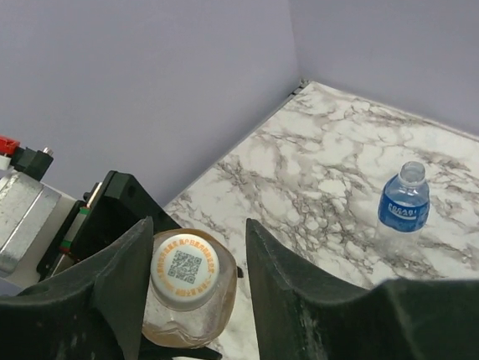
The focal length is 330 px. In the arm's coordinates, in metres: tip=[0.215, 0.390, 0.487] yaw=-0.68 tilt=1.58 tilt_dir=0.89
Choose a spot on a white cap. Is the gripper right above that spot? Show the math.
White cap: pixel (186, 266)
Spot straight below the gripper: (226, 268)
Error right in the image ≈ -0.006 m
Error up in the image ≈ -0.019 m
Image right, in the arm's axes = (cos(yaw), sin(yaw)) = (cos(-0.68), sin(-0.68)) = (0.778, -0.629)
Image up, in the arm's axes = (-sin(yaw), cos(yaw)) = (0.629, 0.778)
Move = error right × image right + error up × image up = -0.006 × (0.778, -0.629) + (-0.019) × (0.629, 0.778) = (-0.017, -0.011) m
Target = tip + move = (0.215, 0.390) + (-0.017, -0.011) = (0.198, 0.379) m
Length of the move = √((-0.017)² + (-0.011)²) = 0.02025 m
Lined up (within 0.02 m)? 0.02025 ≥ 0.02, so no
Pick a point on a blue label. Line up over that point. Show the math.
Blue label: pixel (405, 219)
Spot straight below the gripper: (226, 268)
Error right in the image ≈ 0.186 m
Error up in the image ≈ 0.177 m
Image right, in the arm's axes = (cos(yaw), sin(yaw)) = (cos(-0.68), sin(-0.68)) = (0.778, -0.629)
Image up, in the arm's axes = (-sin(yaw), cos(yaw)) = (0.629, 0.778)
Move = error right × image right + error up × image up = 0.186 × (0.778, -0.629) + 0.177 × (0.629, 0.778) = (0.256, 0.021) m
Target = tip + move = (0.215, 0.390) + (0.256, 0.021) = (0.471, 0.411) m
Length of the move = √(0.256² + 0.021²) = 0.257 m
Lined up before moving (within 0.02 m)? 0.257 ≥ 0.02, so no
